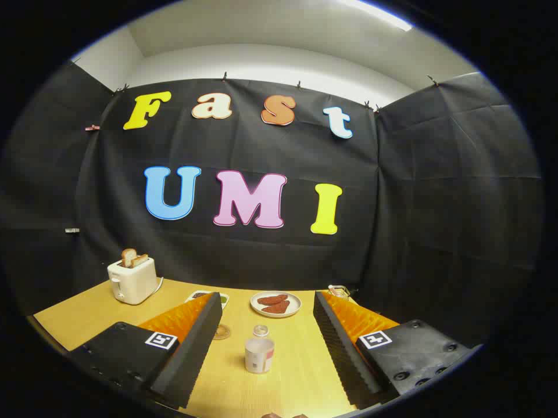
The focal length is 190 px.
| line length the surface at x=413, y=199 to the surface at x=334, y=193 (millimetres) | 467 |
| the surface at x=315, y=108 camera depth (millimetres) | 1065 |
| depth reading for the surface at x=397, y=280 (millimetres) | 838 |
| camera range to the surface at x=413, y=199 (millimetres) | 862 |
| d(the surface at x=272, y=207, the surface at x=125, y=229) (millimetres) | 833 |
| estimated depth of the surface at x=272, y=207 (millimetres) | 962 |
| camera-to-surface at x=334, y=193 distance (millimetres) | 1036 |
